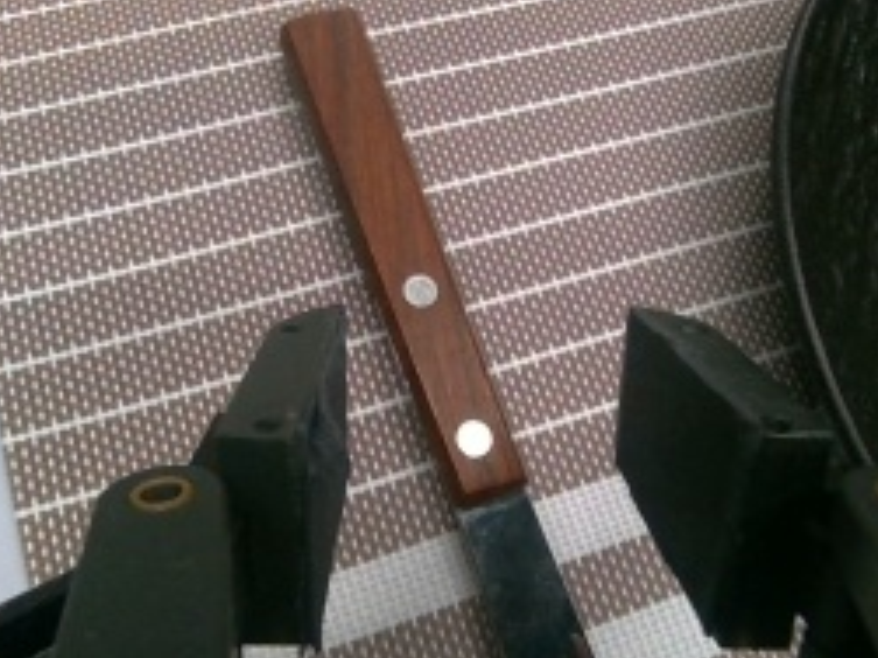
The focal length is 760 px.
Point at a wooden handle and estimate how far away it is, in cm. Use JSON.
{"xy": [323, 40], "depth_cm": 14.5}
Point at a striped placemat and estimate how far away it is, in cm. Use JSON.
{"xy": [582, 50], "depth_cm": 16.1}
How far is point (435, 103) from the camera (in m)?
0.15
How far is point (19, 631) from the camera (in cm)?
6.7
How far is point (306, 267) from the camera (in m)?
0.14
